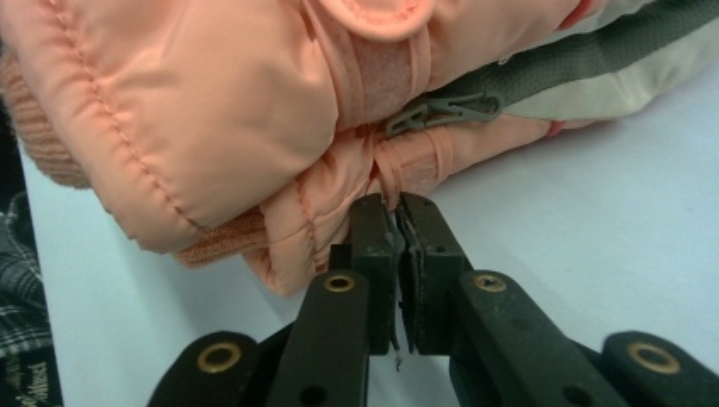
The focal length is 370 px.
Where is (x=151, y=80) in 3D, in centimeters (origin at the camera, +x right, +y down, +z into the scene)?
(-4.6, -2.7, 8.1)

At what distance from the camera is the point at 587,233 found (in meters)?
0.130

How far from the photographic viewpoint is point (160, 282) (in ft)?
0.501

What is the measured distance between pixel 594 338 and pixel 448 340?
0.196ft

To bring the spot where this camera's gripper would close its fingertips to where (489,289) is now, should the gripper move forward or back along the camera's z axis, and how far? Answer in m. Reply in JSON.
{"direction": "back", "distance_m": 0.047}

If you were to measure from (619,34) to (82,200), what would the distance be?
9.55 inches

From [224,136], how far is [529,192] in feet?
0.370

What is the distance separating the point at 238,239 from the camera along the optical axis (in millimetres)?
109

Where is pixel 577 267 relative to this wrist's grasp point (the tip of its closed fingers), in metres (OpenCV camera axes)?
(0.066, 0.015, 0.013)

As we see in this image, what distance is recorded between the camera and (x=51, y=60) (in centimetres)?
8.0

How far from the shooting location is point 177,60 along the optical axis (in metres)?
0.081

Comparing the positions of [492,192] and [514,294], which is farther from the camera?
[492,192]

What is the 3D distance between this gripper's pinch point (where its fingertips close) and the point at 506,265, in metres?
0.047

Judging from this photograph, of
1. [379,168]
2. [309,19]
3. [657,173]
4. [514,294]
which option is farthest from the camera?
[657,173]

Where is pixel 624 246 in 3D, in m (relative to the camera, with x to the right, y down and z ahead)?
(0.092, 0.015, 0.126)

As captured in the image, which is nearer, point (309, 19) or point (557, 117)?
point (309, 19)

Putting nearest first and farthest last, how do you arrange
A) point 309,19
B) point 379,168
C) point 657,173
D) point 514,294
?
1. point 514,294
2. point 309,19
3. point 379,168
4. point 657,173

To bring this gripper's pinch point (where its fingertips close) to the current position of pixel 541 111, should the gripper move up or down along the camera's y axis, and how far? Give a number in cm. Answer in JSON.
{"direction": "up", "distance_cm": 3.7}

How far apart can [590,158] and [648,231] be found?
0.110ft

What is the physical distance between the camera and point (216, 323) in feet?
0.459

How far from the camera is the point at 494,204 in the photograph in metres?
0.141

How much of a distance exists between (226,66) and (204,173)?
25mm

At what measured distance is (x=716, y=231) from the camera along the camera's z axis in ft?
0.405

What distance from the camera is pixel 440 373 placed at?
10.3cm

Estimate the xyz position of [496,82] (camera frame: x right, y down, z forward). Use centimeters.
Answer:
(4.3, -3.8, 11.5)

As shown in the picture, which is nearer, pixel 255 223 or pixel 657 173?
pixel 255 223

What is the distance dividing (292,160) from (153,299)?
9.9 centimetres
